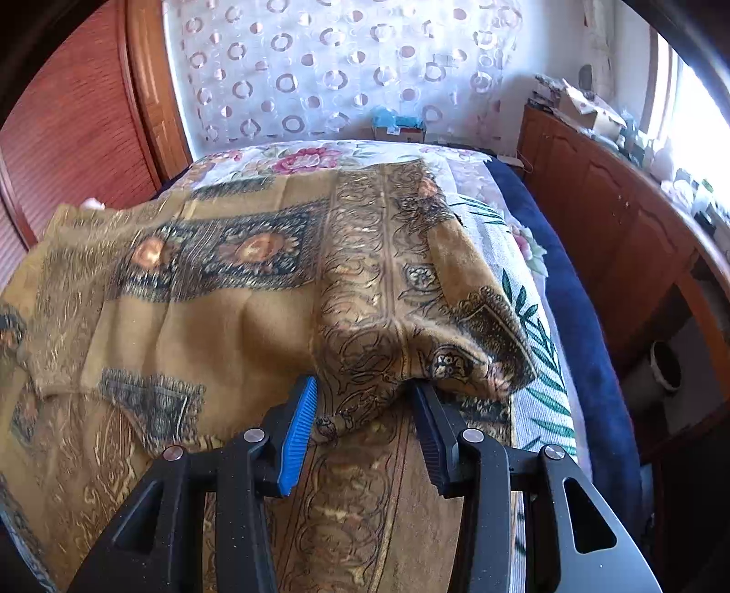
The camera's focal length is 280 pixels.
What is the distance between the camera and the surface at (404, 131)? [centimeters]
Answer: About 135.9 cm.
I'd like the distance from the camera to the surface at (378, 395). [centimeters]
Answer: About 11.6 cm.
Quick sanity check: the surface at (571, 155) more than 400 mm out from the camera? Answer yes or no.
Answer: Yes.
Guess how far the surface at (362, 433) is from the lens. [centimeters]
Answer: About 11.7 cm.
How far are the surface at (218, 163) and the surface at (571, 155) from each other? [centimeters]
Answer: About 164.6 cm.
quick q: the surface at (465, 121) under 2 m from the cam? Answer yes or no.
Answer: Yes.
